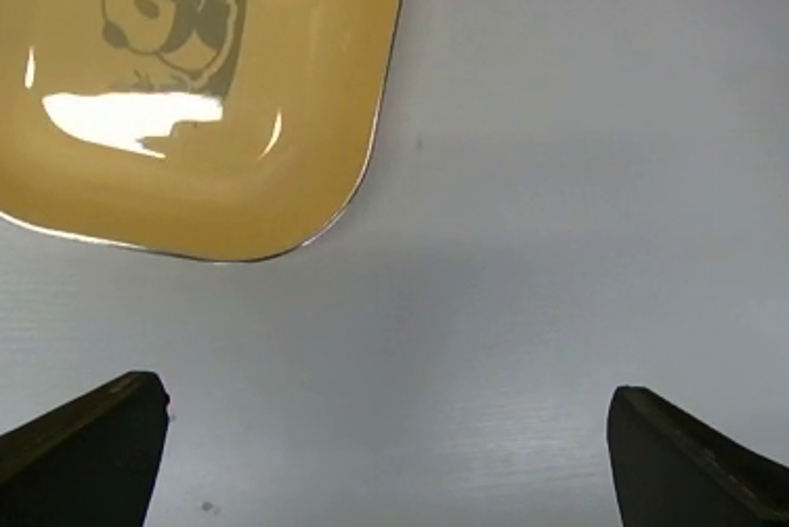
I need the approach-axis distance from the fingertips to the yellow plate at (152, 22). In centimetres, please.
17.2
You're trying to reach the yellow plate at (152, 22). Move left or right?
left
